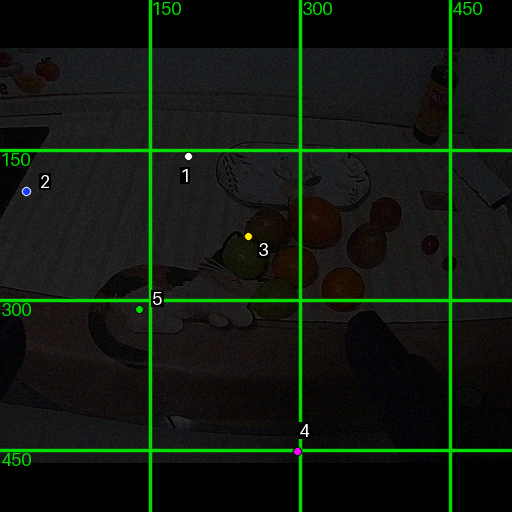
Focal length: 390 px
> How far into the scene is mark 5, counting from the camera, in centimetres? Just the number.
53.1
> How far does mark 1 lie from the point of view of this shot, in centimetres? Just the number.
71.8
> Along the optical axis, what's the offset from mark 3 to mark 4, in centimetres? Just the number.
55.5
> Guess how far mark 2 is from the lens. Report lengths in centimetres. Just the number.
63.6
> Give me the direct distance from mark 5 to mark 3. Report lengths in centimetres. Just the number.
19.1
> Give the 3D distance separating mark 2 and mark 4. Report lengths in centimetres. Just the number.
107.0
